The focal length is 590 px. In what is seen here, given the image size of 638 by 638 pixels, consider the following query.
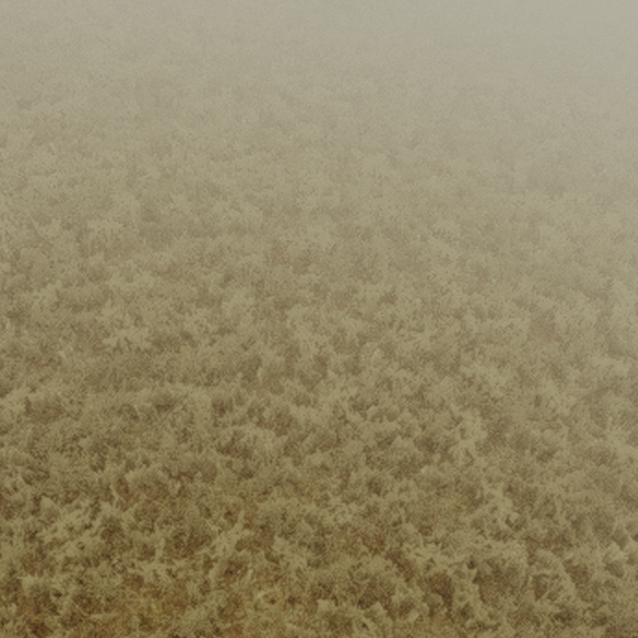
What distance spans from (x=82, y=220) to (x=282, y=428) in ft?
16.6

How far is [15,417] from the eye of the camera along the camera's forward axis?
7.07m

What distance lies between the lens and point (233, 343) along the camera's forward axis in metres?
7.93

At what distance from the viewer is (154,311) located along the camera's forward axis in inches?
320

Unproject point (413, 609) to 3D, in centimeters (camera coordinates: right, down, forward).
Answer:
(99, 306, 648)

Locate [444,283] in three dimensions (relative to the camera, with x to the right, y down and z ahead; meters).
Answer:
(2.03, -0.59, 9.58)

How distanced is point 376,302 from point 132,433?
4.12 m

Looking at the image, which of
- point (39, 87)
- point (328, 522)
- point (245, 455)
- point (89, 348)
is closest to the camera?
point (328, 522)

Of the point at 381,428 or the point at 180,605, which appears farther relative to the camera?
the point at 381,428

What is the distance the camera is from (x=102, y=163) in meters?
11.3

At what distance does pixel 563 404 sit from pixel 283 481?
13.3 feet

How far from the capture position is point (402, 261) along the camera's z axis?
1015 centimetres

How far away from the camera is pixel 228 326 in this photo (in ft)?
28.4

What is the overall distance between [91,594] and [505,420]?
5.41m

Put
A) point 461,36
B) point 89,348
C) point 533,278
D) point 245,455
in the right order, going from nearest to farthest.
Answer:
point 245,455 → point 89,348 → point 533,278 → point 461,36

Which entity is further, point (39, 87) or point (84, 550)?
point (39, 87)

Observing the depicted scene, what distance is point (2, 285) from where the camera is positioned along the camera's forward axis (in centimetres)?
884

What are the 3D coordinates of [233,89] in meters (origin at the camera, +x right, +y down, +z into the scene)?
(-2.10, -5.67, 14.23)

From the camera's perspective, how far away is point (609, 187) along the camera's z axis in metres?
13.1

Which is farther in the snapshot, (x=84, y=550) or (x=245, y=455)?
(x=245, y=455)

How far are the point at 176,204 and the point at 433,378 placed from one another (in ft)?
17.0

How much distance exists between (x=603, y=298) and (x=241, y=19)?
541 inches

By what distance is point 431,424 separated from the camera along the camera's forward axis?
7.91 metres
